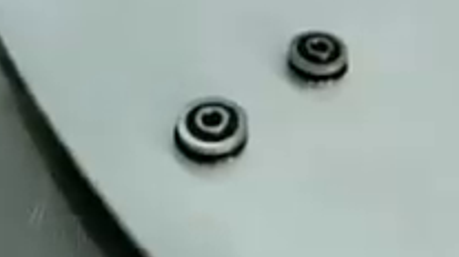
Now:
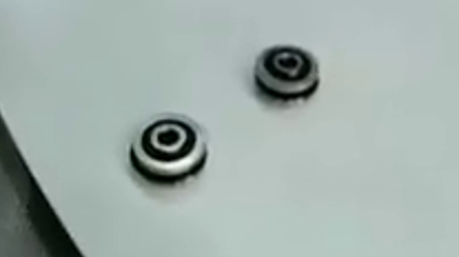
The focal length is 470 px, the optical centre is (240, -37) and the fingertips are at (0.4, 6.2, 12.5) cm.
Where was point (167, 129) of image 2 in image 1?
[211, 111]
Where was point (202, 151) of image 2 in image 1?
[244, 132]
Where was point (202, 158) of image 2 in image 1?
[244, 139]
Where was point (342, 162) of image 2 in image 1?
[374, 142]
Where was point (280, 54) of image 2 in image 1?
[311, 39]
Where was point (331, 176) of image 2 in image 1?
[364, 155]
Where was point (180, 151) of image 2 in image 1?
[224, 132]
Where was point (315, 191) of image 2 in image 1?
[351, 170]
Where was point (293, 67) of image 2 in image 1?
[324, 51]
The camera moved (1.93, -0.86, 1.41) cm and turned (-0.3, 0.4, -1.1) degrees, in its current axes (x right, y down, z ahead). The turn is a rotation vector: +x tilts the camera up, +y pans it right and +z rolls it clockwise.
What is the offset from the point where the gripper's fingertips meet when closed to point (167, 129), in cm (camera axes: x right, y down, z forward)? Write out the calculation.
Same point in image 1: (211, 111)
Lens distortion: too large to triangulate
Depth by eye ≈ 25.3 cm
Right of the camera ≈ -4.2 cm
Down from the camera ≈ 9.4 cm
Offset = (right, down, depth) − fingertips = (-4.2, 9.4, 25.3) − (0.4, 6.2, 12.5) = (-4.6, 3.2, 12.8) cm
Between the fingers? no
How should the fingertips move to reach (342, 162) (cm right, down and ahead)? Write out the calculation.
Same point in image 1: (374, 142)
Lens distortion: too large to triangulate
Depth by eye ≈ 25.9 cm
Right of the camera ≈ 6.1 cm
Down from the camera ≈ 11.9 cm
Offset = (right, down, depth) − fingertips = (6.1, 11.9, 25.9) − (0.4, 6.2, 12.5) = (5.7, 5.7, 13.4) cm
Between the fingers? no
